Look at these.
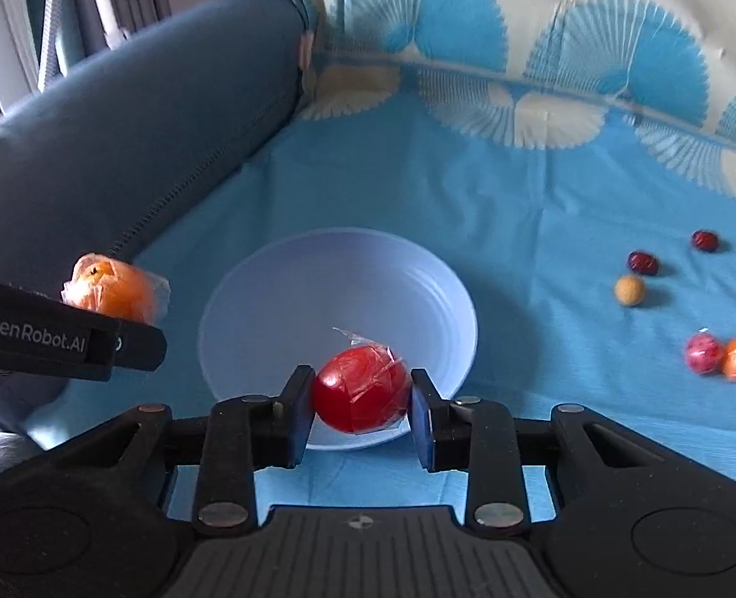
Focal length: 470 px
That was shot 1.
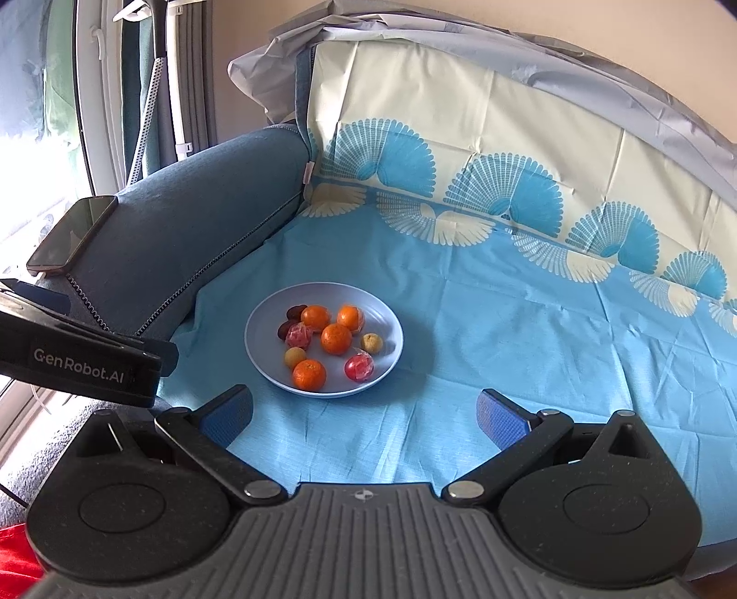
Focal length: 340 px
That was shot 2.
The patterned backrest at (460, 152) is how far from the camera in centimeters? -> 66.4 cm
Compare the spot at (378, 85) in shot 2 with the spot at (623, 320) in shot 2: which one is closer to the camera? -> the spot at (623, 320) in shot 2
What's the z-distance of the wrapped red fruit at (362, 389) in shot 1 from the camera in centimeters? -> 12.9 cm
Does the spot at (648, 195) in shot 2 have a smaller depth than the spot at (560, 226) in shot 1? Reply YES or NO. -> NO
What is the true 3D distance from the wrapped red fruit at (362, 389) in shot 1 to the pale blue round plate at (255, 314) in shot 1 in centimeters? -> 23.8 cm
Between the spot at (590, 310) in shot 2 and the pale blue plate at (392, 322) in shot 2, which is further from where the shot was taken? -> the spot at (590, 310) in shot 2
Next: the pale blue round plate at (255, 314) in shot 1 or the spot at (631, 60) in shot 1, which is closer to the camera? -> the pale blue round plate at (255, 314) in shot 1
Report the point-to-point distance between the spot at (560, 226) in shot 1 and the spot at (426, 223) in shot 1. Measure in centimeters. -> 13.2 cm
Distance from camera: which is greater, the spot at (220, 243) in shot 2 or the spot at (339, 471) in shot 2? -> the spot at (220, 243) in shot 2
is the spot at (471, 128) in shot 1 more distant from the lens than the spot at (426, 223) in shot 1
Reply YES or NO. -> YES
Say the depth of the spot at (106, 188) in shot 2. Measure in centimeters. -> 89.3 cm
